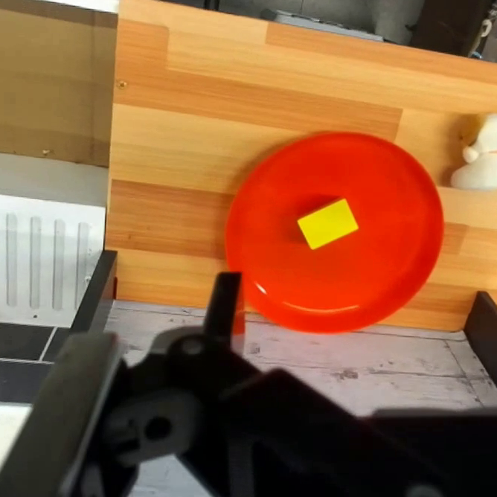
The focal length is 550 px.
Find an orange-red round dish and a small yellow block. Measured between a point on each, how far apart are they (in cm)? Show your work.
Orange-red round dish: pixel (376, 277), depth ≈ 49.0 cm
Small yellow block: pixel (328, 223), depth ≈ 44.4 cm
Gap across the image ≈ 6.6 cm
Depth gap = 49.0 - 44.4 = 4.6 cm
Straight-line distance = √(gap across the image² + depth gap²) = √(6.6² + 4.6²) = 8.0 cm
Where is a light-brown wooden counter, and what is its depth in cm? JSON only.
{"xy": [212, 132], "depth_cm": 42.8}
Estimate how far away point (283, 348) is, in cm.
46.0
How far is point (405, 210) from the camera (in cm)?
46.8
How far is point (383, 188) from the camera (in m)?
0.459
